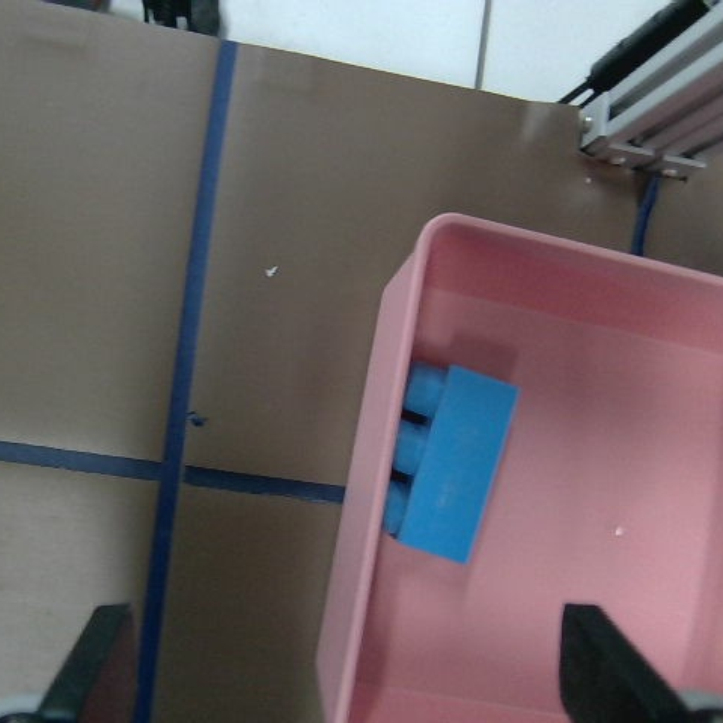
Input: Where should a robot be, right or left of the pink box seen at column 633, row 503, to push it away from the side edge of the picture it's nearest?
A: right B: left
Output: A: right
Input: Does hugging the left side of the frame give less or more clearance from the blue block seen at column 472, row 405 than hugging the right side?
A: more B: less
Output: A: more
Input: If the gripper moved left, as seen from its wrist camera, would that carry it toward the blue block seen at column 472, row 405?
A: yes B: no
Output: B: no
